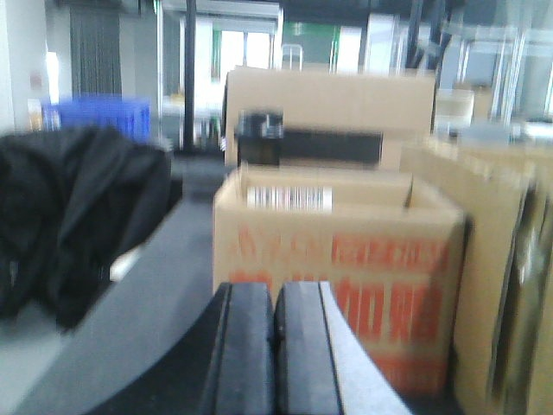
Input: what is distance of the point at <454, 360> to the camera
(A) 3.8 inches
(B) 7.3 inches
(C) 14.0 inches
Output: (C) 14.0 inches
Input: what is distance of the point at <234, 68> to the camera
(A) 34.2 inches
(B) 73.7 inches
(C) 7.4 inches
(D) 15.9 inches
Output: (A) 34.2 inches
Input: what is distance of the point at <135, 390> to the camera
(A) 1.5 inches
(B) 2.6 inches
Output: (B) 2.6 inches
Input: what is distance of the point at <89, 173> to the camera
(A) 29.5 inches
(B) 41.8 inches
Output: (B) 41.8 inches
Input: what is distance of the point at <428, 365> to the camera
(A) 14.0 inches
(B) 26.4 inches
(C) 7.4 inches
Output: (A) 14.0 inches
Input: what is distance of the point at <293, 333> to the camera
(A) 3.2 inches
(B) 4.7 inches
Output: (A) 3.2 inches
